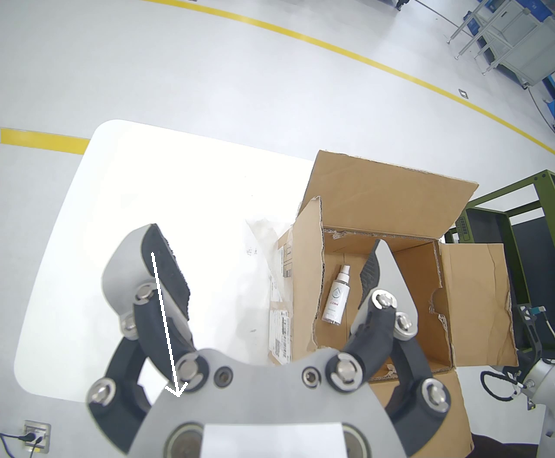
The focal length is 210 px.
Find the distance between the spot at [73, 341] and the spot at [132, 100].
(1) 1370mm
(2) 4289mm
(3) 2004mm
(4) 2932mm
1
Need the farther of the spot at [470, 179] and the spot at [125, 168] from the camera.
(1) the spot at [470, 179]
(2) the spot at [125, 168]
1
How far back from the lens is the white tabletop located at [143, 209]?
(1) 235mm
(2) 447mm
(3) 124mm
2
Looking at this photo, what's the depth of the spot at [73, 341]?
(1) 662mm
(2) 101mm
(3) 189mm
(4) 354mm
4
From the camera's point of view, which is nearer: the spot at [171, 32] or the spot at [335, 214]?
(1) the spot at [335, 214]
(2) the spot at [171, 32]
1
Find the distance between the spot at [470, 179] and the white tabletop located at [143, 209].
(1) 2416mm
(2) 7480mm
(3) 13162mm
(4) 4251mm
1
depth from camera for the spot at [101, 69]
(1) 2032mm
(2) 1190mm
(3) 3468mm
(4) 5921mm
2
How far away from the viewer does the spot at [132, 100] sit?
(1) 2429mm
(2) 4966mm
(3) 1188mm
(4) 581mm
3
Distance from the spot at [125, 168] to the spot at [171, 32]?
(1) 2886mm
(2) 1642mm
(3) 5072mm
2
